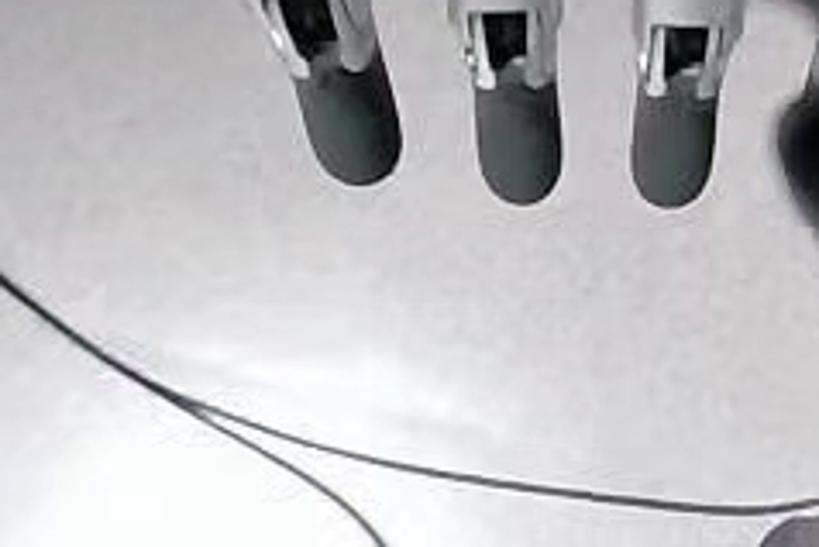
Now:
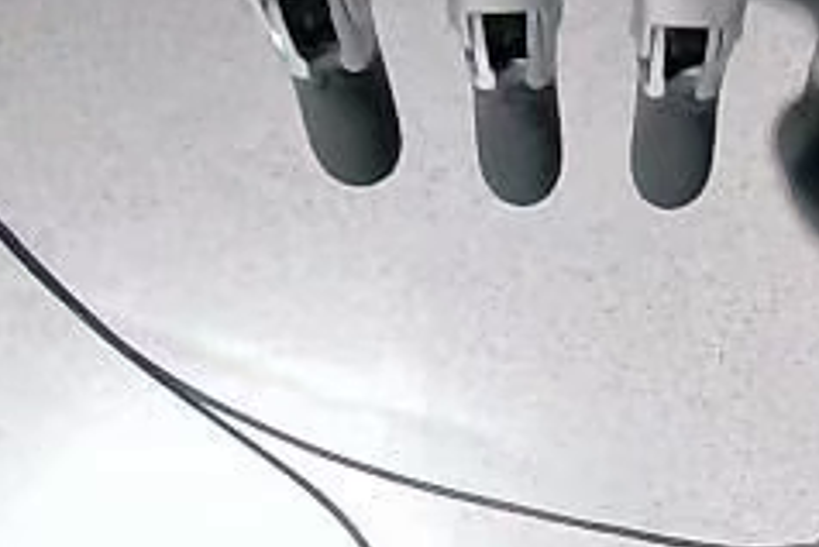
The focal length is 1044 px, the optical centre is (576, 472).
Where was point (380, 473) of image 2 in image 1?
[373, 460]
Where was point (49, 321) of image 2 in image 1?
[21, 337]
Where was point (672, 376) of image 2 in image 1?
[654, 352]
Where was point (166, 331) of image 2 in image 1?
[138, 340]
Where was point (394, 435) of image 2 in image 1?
[379, 424]
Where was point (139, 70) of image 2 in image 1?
[90, 74]
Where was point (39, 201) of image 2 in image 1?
[0, 216]
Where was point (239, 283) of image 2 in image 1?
[207, 286]
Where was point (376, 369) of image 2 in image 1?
[352, 365]
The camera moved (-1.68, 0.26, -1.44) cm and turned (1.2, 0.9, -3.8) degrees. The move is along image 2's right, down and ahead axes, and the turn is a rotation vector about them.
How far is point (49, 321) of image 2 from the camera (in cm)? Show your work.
In image 1: (21, 337)
Lens distortion: too large to triangulate
Depth ≈ 64.8 cm
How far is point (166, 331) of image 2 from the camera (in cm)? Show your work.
In image 1: (138, 340)
Lens distortion: small
With the camera's turn undone = (138, 340) rotated by (-1.2, -0.9, 3.8) degrees = (129, 332)
Parallax in x = 129 - 166 = -37 px
Pixels from centre = 129 - 576 = -447 px
Depth = (focal length × move right - pixels from centre × move ahead) / parallax = (1044 × (-1.68) - (-447) × (-1.44)) / (-37) = (-1753.92 - 643.68) / (-37) = -2397.6 / (-37) = 64.8 cm
